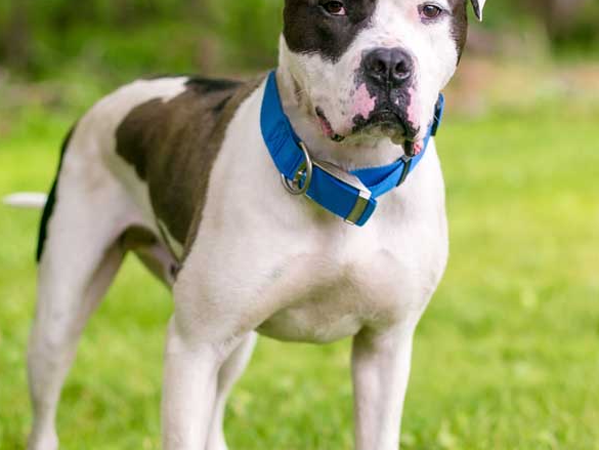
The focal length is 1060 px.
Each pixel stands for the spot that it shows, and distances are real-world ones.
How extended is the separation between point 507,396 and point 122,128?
2.24 m

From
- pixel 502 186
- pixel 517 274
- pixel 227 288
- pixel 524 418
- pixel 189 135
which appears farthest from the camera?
pixel 502 186

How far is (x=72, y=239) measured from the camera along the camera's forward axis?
4.03 metres

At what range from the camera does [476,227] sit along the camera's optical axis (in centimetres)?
899

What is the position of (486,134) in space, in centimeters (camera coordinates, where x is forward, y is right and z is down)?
(1442, 257, -124)

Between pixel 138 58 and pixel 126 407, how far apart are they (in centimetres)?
1478

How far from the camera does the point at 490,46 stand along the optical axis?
18.8 meters

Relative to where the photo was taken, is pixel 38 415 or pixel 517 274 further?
pixel 517 274

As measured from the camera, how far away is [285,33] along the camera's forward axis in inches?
121

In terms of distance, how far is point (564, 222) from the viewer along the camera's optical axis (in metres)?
8.89

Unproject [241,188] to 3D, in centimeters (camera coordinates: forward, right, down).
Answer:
(313, -17, -11)

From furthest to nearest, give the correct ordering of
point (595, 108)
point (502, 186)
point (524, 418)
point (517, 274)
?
point (595, 108), point (502, 186), point (517, 274), point (524, 418)

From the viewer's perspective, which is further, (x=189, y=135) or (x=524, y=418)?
(x=524, y=418)

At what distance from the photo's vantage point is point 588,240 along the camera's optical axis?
27.0 feet

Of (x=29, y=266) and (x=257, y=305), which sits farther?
(x=29, y=266)

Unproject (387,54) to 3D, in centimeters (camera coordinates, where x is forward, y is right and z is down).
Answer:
(275, 23, -44)

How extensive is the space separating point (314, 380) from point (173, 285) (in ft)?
7.96

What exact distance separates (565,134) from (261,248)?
38.4ft

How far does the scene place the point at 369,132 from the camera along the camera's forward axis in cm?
282

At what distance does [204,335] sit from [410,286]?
62cm

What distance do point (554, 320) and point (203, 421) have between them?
3579mm

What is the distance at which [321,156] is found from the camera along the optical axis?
311 cm

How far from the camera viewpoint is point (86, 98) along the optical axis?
1654 cm
